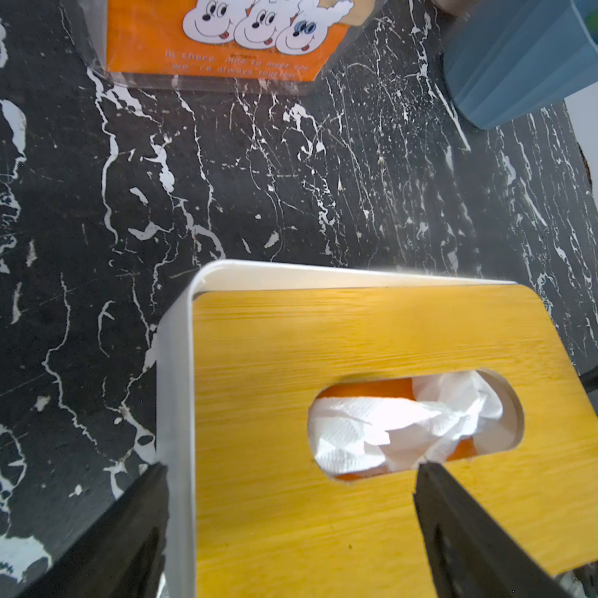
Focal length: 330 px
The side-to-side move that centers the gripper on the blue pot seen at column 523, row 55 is 8.2 inches to the right.
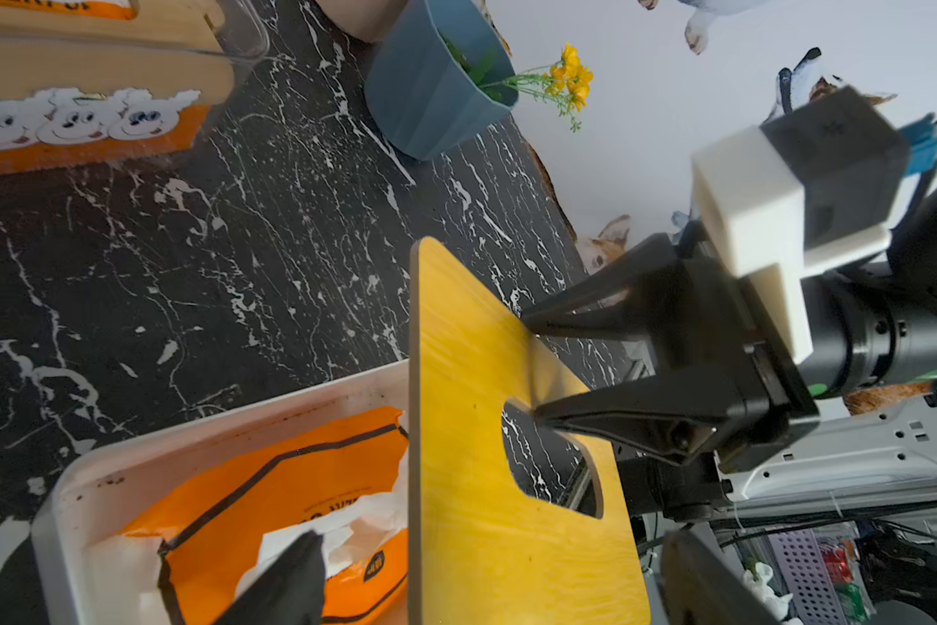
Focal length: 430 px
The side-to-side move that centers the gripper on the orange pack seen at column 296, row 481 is 3.8 inches to the left.
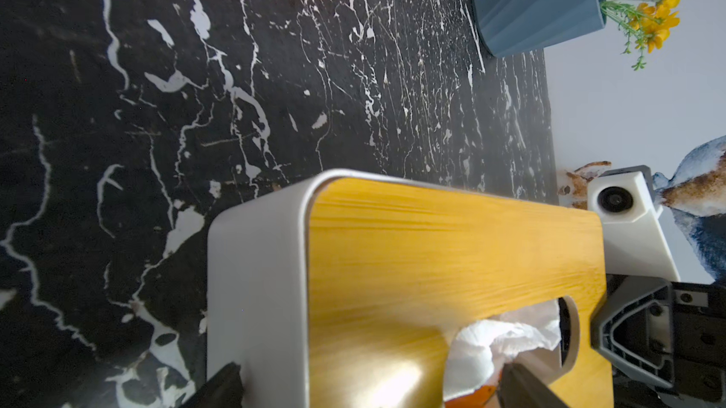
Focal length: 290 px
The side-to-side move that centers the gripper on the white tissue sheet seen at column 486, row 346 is 1.8 inches to the right.
